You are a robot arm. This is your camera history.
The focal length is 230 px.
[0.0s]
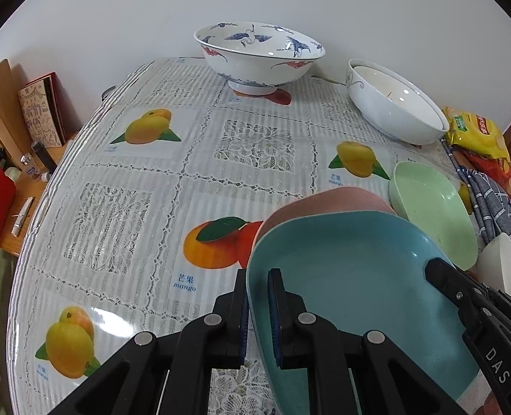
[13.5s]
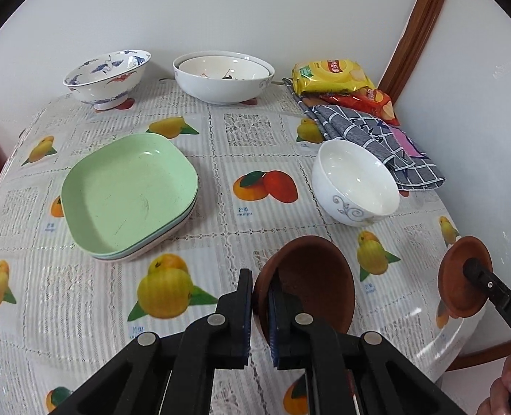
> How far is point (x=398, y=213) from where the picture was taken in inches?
12.4 inches
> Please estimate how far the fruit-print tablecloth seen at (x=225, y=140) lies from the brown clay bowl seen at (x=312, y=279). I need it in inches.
9.9 inches
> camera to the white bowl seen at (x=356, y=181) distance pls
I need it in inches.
11.5 inches
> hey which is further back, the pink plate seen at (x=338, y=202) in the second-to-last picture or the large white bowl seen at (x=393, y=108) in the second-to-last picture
The large white bowl
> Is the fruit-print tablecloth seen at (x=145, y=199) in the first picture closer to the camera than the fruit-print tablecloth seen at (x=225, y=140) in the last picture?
Yes
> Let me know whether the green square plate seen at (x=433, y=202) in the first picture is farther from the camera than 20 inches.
No
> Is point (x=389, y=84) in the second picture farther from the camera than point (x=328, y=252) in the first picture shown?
Yes
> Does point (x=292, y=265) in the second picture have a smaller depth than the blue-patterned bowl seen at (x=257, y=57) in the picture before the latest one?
Yes
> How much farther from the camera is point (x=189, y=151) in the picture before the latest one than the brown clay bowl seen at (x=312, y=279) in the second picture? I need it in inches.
3.5 inches
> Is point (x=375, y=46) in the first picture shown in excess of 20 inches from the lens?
No
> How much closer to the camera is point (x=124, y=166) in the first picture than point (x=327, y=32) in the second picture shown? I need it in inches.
9.1 inches
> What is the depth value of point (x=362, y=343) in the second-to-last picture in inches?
2.5 inches
